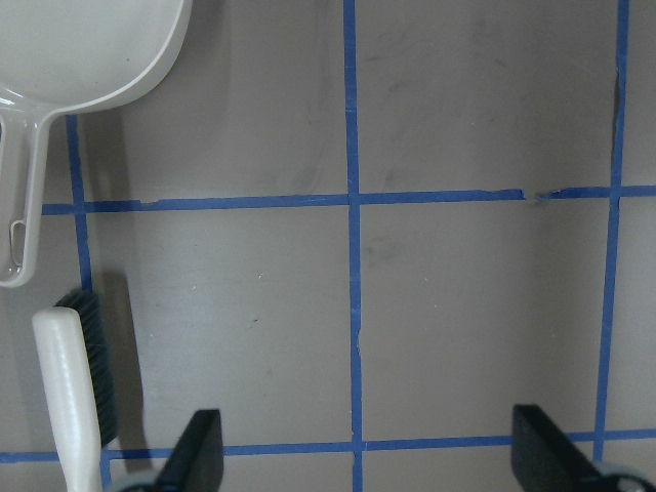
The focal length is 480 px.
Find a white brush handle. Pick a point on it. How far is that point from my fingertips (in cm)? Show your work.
Where the fingertips would meet: pixel (365, 418), depth ≈ 16.0 cm
White brush handle: pixel (57, 328), depth ≈ 38.5 cm
Forward = object depth − fingertip depth = 38.5 − 16.0 = 22.5 cm
Right of the fingertips ≈ -23.2 cm
Down from the fingertips ≈ 0.8 cm
Distance = √(forward² + right² + down²) = √(22.5² + (-23.2)² + 0.8²) = 32.3 cm
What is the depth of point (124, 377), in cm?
45.1
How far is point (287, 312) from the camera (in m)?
0.445
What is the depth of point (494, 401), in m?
0.463
